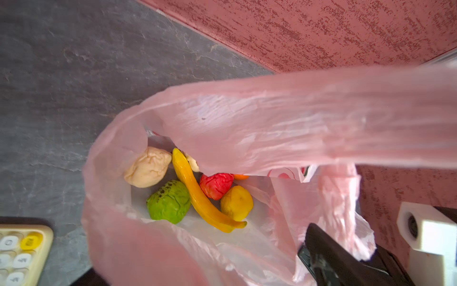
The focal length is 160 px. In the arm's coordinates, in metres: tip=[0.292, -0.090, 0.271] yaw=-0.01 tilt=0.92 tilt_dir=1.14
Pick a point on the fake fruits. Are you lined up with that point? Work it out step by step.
Fake fruits: at (170, 205)
Spot straight below the gripper: (165, 215)
Offset right in the image ≈ 0.008 m
Offset up in the image ≈ 0.015 m
Image right, in the arm's axes = (cos(yaw), sin(yaw)) = (cos(-0.01), sin(-0.01)) = (1.000, -0.010)
Image up, in the arm's axes = (-sin(yaw), cos(yaw)) = (0.010, 1.000)
Move = offset right × image right + offset up × image up = 0.008 × (1.000, -0.010) + 0.015 × (0.010, 1.000) = (0.008, 0.015) m
New position = tip + move = (0.292, -0.090) + (0.008, 0.015) = (0.300, -0.075) m
Length of the move = √(0.008² + 0.015²) = 0.017 m
Lined up (within 0.02 m)? 0.017 < 0.02, so yes
